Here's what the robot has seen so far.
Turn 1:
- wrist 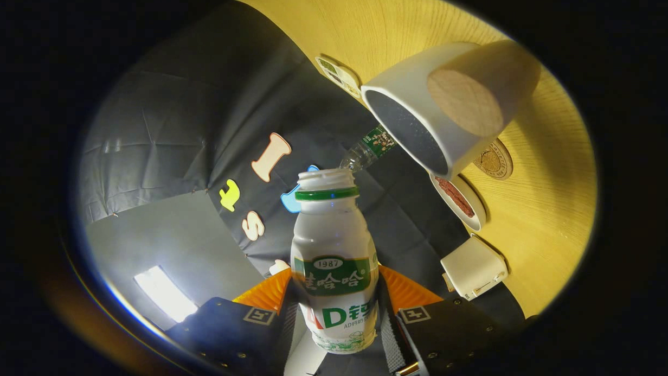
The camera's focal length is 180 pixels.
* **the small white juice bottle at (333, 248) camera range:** 4 inches
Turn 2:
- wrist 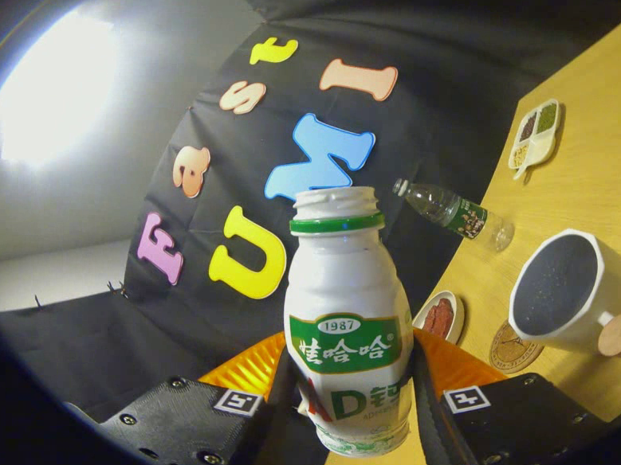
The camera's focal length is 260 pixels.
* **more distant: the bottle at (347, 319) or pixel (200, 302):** Pixel (200, 302)
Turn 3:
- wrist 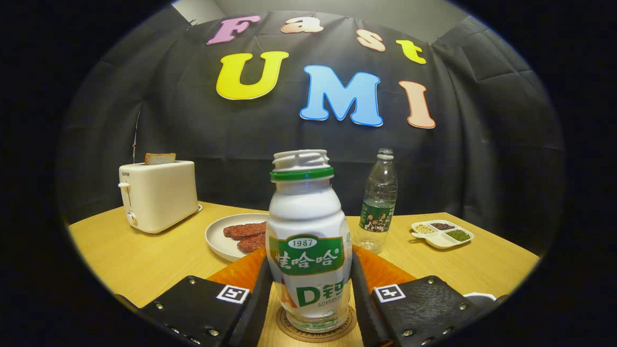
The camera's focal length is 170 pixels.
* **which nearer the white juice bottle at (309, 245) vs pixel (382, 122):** The white juice bottle at (309, 245)
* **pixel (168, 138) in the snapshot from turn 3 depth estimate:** 22 inches
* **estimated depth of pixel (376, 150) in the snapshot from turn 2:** 30 inches
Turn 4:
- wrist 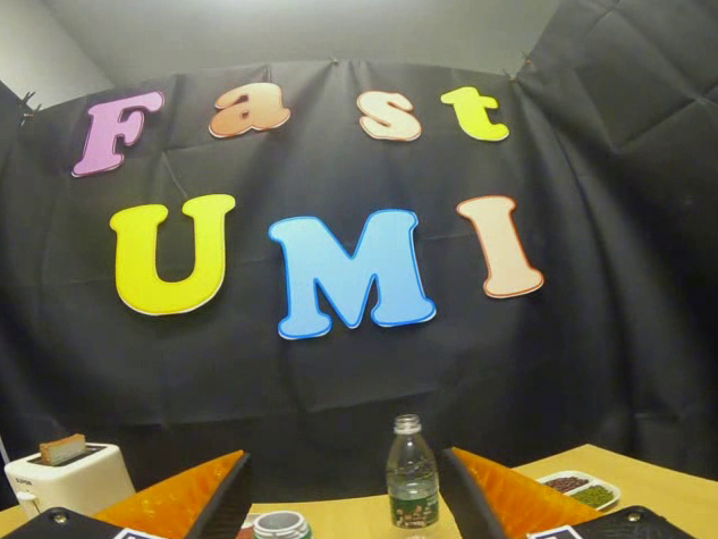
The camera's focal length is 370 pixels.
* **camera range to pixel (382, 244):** 33 inches
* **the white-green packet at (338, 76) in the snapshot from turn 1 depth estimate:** 14 inches
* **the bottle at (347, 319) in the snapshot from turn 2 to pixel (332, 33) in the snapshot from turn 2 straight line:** 45 inches
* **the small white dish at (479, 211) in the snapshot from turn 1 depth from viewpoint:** 8 inches
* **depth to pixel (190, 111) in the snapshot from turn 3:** 23 inches
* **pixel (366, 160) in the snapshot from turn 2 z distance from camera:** 31 inches
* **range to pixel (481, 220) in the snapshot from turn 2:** 12 inches
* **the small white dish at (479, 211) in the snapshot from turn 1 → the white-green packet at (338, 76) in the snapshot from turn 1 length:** 18 inches
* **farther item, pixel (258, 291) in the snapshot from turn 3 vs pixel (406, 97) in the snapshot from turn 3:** Pixel (406, 97) in the snapshot from turn 3
